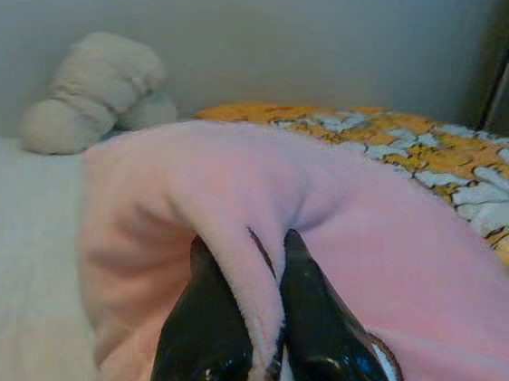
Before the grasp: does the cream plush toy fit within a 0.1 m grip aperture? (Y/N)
N

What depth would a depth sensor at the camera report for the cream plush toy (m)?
0.943 m

